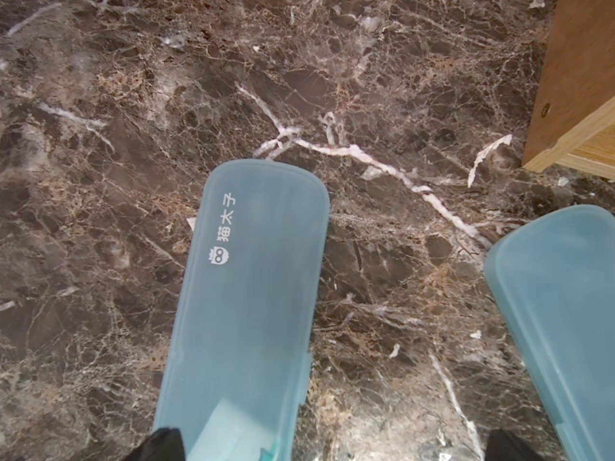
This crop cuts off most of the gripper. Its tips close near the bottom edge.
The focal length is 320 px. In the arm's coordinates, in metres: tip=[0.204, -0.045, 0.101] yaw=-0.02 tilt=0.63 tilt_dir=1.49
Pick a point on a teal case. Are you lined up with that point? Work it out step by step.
Teal case: at (238, 361)
Going straight down, the gripper lands at: (327, 383)
Gap right in the picture ~ -0.047 m
Gap up in the picture ~ 0.014 m
Picture right, in the arm's axes = (cos(yaw), sin(yaw)) = (cos(-0.02), sin(-0.02)) = (1.000, -0.020)
Picture up, in the arm's axes = (-sin(yaw), cos(yaw)) = (0.020, 1.000)
Move = gap right * picture right + gap up * picture up = -0.047 * (1.000, -0.020) + 0.014 * (0.020, 1.000) = (-0.047, 0.015) m
Goal = tip + move = (0.204, -0.045) + (-0.047, 0.015) = (0.157, -0.030) m
Length of the move = sqrt((-0.047)**2 + 0.015**2) = 0.049 m
Lined up (within 0.02 m)? 0.049 >= 0.02, so no
